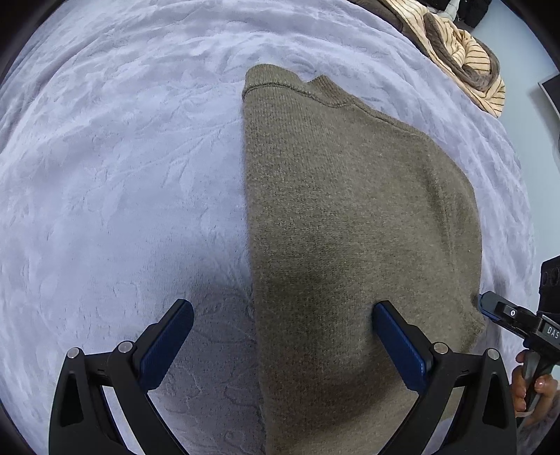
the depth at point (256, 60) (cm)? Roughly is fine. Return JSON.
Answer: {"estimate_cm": 15}
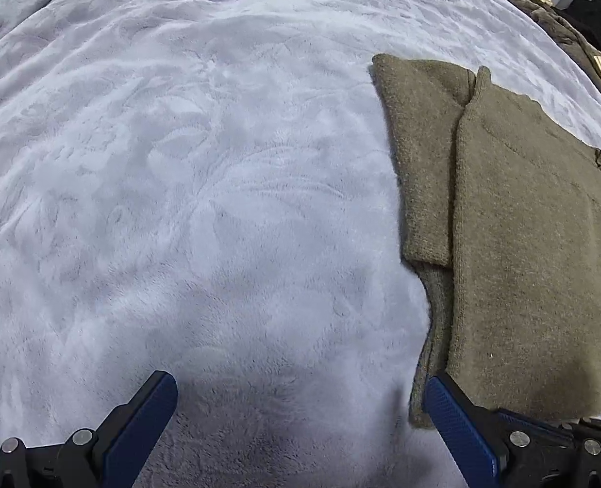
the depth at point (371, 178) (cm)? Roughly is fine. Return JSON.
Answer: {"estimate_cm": 16}
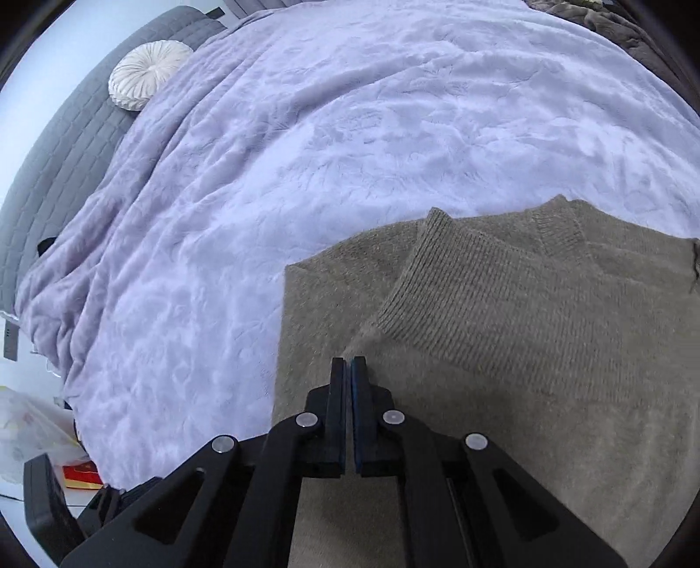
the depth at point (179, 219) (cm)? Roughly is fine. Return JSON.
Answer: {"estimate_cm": 26}
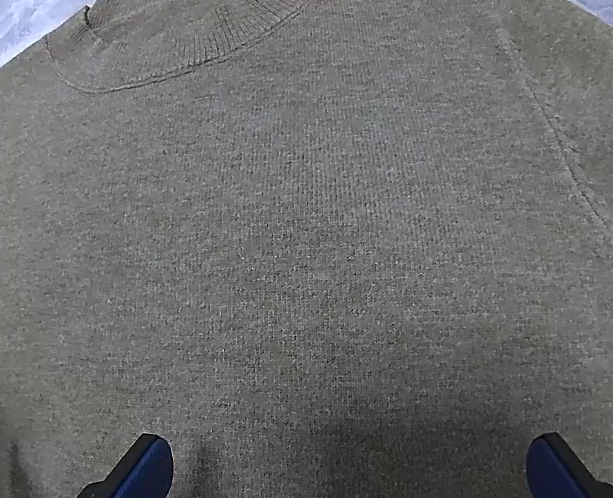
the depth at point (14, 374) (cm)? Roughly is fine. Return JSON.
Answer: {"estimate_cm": 16}
